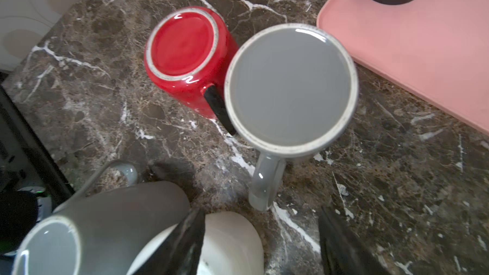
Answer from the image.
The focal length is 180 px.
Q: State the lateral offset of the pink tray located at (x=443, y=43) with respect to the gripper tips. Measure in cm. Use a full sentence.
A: In the left-right direction, the pink tray is displaced from the claw by 20.4 cm right.
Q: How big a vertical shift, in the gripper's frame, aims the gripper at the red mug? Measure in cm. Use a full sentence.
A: The up/down offset of the red mug from the tool axis, in the end effector's frame, is 6.2 cm up.
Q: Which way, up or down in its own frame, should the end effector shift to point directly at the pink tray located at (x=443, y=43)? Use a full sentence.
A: For pointing at the pink tray located at (x=443, y=43), the required vertical shift in the gripper frame is up.
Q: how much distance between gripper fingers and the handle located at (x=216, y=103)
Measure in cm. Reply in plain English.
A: Distance from the fingertips to the handle located at (x=216, y=103): 9.4 cm.
